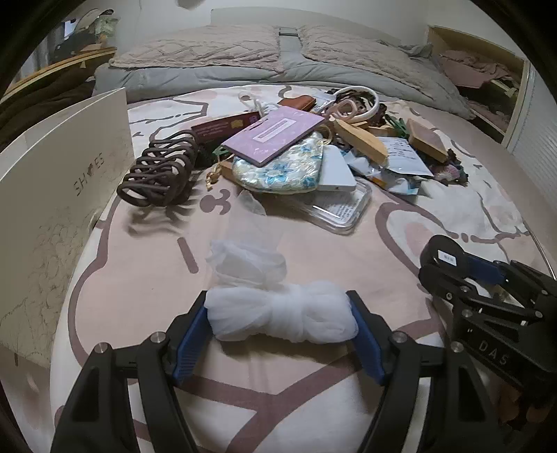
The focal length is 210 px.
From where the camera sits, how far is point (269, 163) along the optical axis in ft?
0.58

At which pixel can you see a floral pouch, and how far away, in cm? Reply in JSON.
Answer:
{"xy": [278, 171], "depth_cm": 16.4}

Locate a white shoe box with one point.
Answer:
[52, 195]

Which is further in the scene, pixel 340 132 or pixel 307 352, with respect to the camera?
pixel 340 132

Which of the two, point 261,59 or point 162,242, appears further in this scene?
point 261,59

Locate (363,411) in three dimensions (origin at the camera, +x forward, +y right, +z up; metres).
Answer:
(0.077, 0.045, -0.089)

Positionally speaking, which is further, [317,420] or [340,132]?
[340,132]

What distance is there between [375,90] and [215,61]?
0.65 metres

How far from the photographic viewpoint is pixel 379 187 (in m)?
0.21

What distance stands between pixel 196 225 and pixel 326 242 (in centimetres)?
10.1

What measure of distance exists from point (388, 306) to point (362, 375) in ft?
0.16

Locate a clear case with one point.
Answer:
[341, 209]

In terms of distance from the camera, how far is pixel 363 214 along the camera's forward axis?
177mm

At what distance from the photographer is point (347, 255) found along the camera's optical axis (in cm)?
14.6

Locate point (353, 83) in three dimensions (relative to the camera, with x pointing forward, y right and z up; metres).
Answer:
(0.659, 0.312, 0.633)

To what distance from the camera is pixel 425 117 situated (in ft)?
1.75

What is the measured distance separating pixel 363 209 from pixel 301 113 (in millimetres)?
129

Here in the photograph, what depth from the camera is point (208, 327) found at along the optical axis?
3.91 inches

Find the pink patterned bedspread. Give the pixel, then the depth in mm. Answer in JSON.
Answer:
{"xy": [138, 279], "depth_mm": 126}

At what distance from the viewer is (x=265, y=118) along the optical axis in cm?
21.7

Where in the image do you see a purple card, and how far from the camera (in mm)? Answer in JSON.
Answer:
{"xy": [275, 133], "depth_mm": 197}

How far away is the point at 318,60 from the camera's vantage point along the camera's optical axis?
62.2 centimetres
